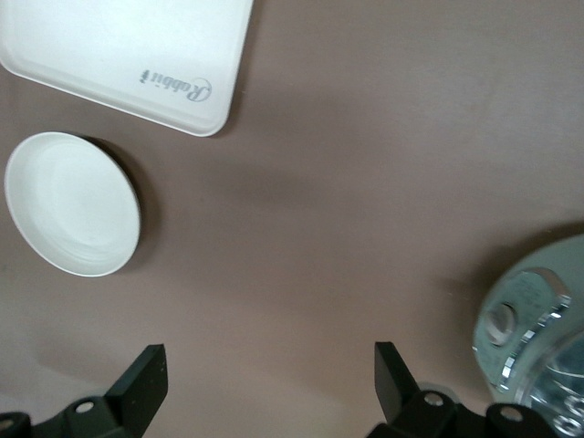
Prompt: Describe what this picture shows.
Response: A black gripper hovers over a brownish surface holding a round white dish, a white rectangular item with a printed logo, and a pale green rounded object with a clear part.

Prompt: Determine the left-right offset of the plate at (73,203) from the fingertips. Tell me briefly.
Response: Around 292 mm to the left.

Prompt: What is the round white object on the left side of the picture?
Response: It looks like a small white plate or shallow dish.

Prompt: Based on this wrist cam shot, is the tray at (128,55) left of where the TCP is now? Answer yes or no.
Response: Yes

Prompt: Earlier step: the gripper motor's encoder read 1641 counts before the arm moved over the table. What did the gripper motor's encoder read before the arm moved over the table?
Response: 1641 counts

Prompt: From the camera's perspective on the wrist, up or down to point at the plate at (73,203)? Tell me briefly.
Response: Direction: up.

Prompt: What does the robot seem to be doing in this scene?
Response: Reaching over a tabletop, perhaps to pick something up

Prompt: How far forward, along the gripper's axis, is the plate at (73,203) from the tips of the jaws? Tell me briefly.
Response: 332 mm more.

